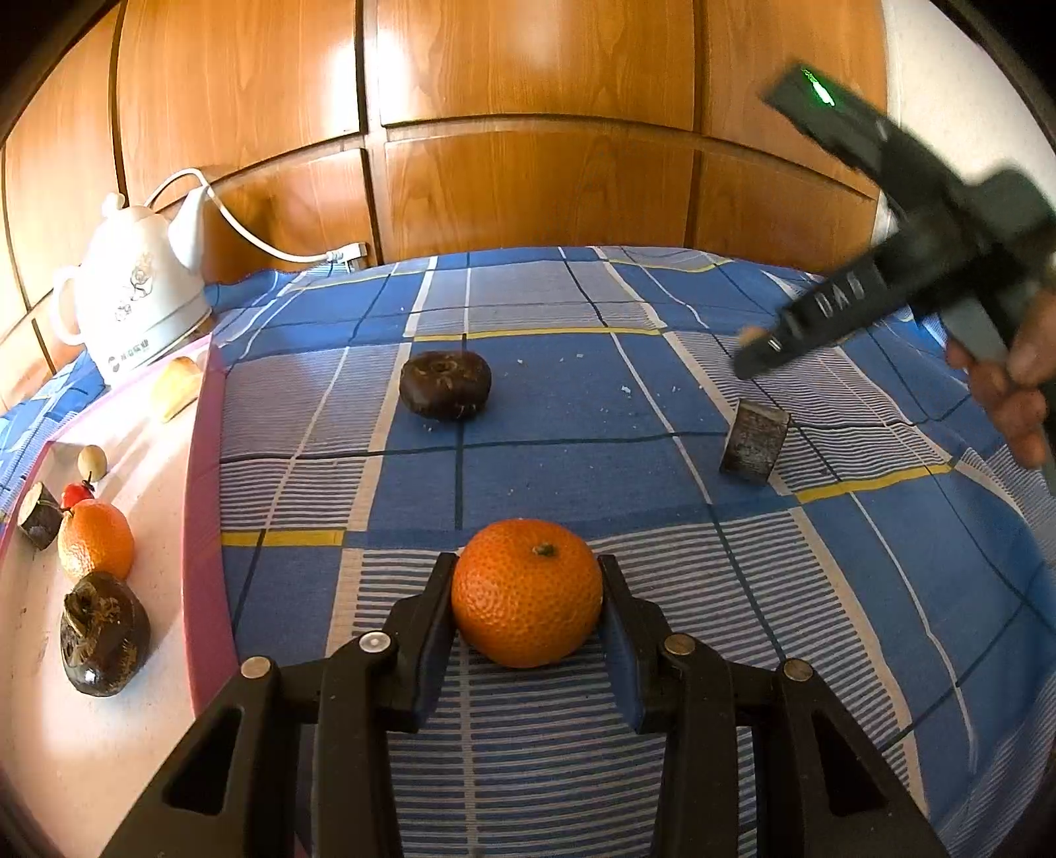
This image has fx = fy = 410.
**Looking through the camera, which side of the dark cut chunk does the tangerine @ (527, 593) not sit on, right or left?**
right

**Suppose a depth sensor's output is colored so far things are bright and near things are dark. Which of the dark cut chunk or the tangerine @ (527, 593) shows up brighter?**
the dark cut chunk

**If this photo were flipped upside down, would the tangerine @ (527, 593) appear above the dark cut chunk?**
yes

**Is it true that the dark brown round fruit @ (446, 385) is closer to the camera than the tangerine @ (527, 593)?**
no

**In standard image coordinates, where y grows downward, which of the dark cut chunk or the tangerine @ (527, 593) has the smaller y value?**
the dark cut chunk

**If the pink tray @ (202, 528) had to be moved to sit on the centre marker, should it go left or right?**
right

